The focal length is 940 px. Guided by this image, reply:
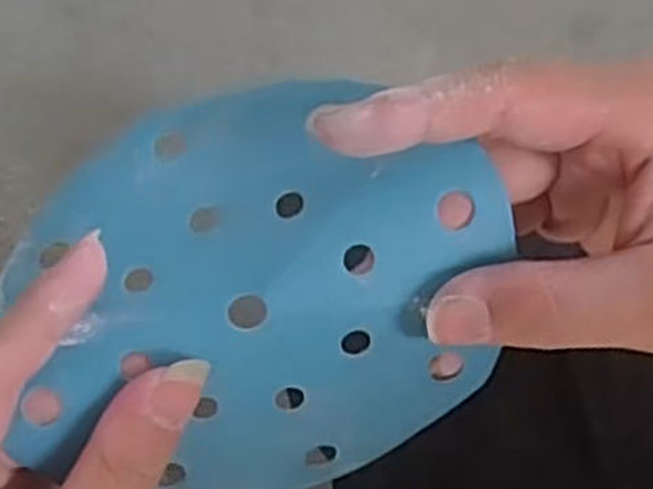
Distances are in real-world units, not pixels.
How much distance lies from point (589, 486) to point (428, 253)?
20.4 cm

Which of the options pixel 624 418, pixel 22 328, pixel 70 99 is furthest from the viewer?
pixel 70 99

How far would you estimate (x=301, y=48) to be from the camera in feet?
2.718

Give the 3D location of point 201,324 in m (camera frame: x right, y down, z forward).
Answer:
(-0.033, 0.021, 0.245)

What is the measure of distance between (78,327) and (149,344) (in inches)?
0.78

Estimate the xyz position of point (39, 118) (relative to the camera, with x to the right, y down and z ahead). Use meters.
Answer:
(-0.248, -0.109, 0.801)

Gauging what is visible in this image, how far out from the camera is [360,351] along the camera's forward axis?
0.261 meters

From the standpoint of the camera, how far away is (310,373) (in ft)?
0.857

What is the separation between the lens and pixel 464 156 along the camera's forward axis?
0.834 ft

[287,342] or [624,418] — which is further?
[624,418]

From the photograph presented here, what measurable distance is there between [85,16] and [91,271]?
24.69 inches

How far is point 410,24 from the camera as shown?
83.5cm

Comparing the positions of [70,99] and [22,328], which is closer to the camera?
[22,328]

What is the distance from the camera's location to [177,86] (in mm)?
801

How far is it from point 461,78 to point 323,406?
0.099 m

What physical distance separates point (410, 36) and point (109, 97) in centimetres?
26.5

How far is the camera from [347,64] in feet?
2.717

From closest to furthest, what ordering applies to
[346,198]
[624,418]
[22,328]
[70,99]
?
[22,328] < [346,198] < [624,418] < [70,99]

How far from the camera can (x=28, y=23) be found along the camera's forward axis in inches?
32.06

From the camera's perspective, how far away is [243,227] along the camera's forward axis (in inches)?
10.21

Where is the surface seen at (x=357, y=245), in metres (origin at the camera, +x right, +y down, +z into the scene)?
(0.008, 0.000, 0.251)

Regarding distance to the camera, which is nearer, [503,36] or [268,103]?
[268,103]

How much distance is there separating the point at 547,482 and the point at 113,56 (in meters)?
0.549
